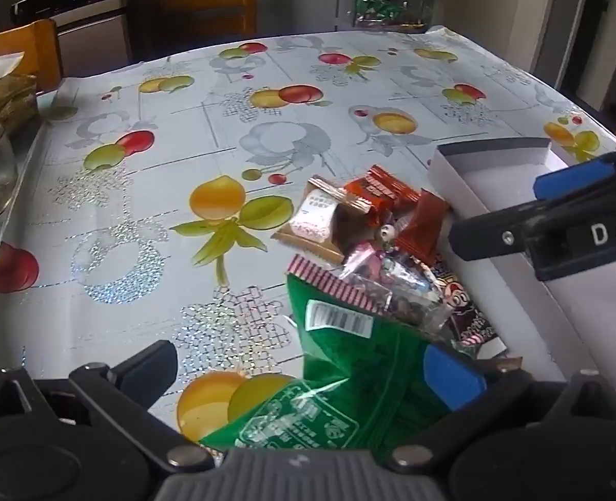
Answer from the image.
**does the surface at [430, 64] sit further than 100 centimetres away from the lens
(Y/N)**
N

**What is the depth value of the counter located at [188, 124]? A rough figure will do. Don't use digits.**
forty-four centimetres

**depth from camera for the surface at [263, 80]
A rough figure will do. Don't use digits.**
fifty-three centimetres

**What is the depth value of the surface at [598, 152]? A rough figure will do. Don't use digits.**
forty-four centimetres

